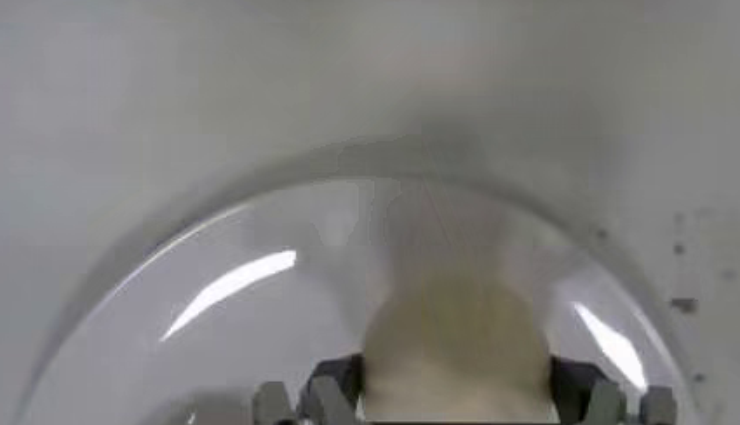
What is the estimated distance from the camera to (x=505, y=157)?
0.296 meters

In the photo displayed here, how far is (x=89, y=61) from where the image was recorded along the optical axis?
0.297m

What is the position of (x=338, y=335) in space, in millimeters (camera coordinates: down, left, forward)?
(59, 15, 276)

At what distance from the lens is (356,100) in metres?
0.298

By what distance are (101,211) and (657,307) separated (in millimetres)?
286

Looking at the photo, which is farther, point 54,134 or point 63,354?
point 54,134

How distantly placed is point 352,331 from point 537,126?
0.472ft

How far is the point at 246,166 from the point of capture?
11.53 inches

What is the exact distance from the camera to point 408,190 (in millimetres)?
266

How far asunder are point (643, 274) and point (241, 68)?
0.235 meters

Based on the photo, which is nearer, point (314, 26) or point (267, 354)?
point (267, 354)

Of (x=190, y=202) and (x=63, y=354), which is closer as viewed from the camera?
(x=63, y=354)

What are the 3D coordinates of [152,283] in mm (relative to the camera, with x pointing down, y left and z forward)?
(32, 96, 262)

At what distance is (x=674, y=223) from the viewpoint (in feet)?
0.964

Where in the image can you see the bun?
(451,350)

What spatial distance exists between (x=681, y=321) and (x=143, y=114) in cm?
29.7

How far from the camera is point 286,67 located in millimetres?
300

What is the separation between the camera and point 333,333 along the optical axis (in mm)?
276
